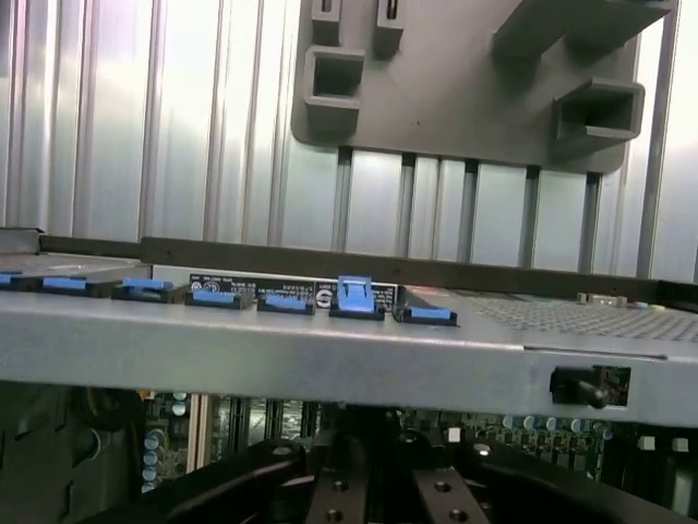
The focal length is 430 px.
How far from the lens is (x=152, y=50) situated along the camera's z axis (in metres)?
0.26

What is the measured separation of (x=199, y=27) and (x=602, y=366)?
273 millimetres

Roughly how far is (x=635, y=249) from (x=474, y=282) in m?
0.12

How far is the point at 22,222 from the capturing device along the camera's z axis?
255 mm

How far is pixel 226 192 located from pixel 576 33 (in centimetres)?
22.9

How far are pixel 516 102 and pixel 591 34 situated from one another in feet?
0.18

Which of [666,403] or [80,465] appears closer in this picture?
[666,403]

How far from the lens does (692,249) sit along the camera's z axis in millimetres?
277

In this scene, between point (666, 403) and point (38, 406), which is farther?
point (38, 406)

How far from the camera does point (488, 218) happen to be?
0.887 feet

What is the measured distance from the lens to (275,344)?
0.10 m

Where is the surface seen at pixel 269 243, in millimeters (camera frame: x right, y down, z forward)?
(-48, -14, 263)

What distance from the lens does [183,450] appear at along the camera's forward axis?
0.25 metres

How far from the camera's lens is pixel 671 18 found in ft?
0.89

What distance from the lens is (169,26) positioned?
255mm

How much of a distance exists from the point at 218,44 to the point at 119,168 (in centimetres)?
9.6

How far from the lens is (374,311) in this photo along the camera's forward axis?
0.398ft

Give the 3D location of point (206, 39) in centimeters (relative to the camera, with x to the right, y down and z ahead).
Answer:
(-8.5, -13.7, 25.7)

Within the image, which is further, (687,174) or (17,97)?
(687,174)

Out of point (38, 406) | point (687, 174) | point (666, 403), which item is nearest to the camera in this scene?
point (666, 403)

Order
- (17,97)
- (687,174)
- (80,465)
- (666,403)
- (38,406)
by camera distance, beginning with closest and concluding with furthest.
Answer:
(666,403)
(38,406)
(80,465)
(17,97)
(687,174)

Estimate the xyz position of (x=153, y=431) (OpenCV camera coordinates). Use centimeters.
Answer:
(-11.2, 9.5, 24.5)

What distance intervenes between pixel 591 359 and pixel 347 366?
5.9 cm
